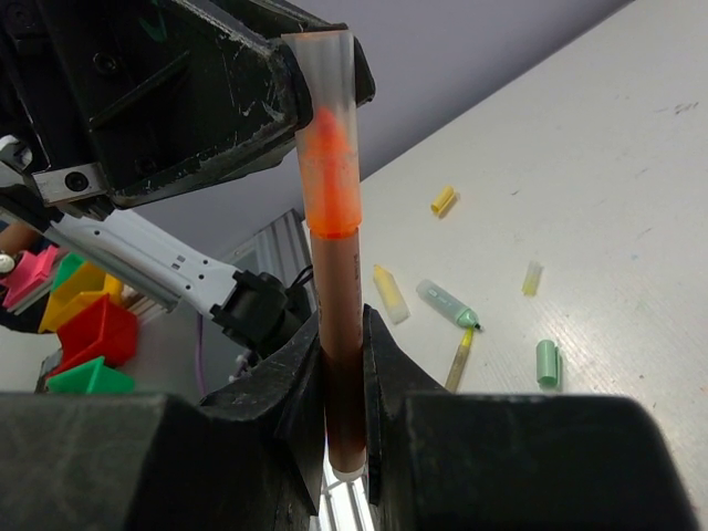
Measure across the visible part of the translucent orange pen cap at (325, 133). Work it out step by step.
True size ≈ 3.9 cm
Endpoints: (318, 32), (333, 237)
Size in pixels = √((333 - 318)² + (237 - 32)²) = 206 px
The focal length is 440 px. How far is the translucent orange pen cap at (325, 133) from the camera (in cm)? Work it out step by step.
Depth = focal length × true size / size in pixels = 440 × 3.9 / 206 = 8.3 cm
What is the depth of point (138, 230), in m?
0.480
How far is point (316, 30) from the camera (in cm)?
7.9
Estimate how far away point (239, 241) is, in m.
0.844
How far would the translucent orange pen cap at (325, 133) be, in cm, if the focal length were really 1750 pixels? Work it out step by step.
Depth = focal length × true size / size in pixels = 1750 × 3.9 / 206 = 33.1 cm
